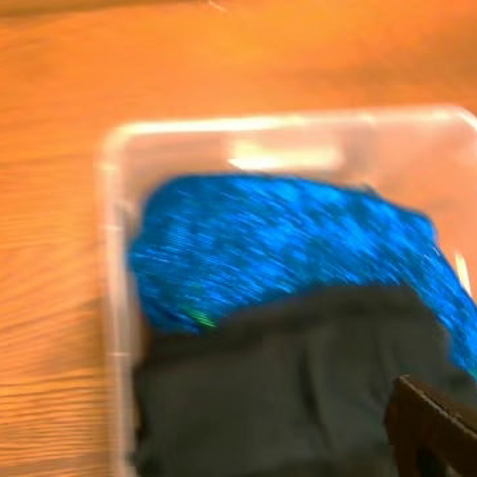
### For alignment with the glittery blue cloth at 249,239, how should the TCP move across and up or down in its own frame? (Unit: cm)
right by 4.8 and down by 5.8

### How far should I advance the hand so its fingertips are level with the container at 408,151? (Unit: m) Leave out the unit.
0.264

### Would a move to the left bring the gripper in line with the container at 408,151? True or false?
False

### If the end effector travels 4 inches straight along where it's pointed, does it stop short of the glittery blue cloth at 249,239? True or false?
True

